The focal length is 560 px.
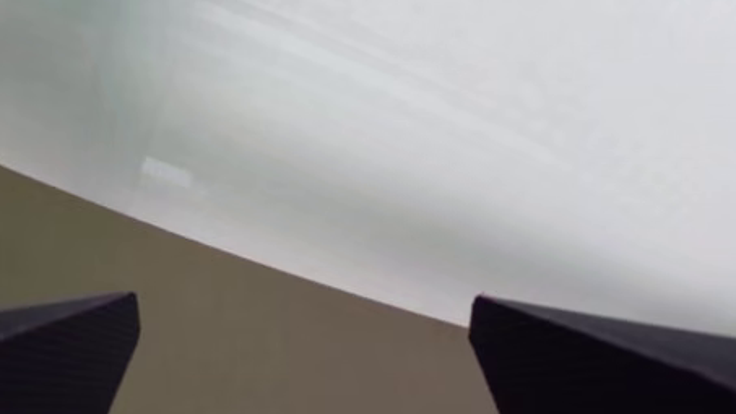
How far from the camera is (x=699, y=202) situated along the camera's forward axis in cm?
61.6

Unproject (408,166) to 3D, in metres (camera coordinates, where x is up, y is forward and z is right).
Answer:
(0.040, 0.556, 0.041)

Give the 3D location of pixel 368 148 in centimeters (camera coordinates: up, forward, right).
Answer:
(5.6, 53.6, 0.0)

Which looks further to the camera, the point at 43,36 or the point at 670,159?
the point at 670,159

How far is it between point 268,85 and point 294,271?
278 mm

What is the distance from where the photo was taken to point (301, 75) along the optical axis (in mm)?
470

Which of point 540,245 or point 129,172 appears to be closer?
point 129,172

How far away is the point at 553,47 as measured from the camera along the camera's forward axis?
0.455 m

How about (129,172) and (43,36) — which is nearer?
(43,36)

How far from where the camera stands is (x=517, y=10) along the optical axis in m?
0.428

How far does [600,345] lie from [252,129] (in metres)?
0.471

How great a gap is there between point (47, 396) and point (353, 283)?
640 mm

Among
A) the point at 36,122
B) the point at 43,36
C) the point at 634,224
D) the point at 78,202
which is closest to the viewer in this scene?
the point at 43,36

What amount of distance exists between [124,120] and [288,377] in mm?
304

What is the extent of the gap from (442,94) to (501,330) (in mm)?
412

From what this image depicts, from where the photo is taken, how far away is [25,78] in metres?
0.451

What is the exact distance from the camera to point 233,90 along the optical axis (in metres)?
0.477

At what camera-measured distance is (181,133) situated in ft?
1.684

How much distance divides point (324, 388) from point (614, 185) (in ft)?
1.263

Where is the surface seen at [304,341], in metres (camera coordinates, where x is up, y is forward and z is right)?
(-0.145, 0.585, -0.065)

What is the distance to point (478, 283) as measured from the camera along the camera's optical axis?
713mm

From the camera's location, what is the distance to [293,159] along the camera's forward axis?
544 millimetres

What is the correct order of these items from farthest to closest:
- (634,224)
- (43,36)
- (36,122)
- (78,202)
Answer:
(634,224) → (78,202) → (36,122) → (43,36)
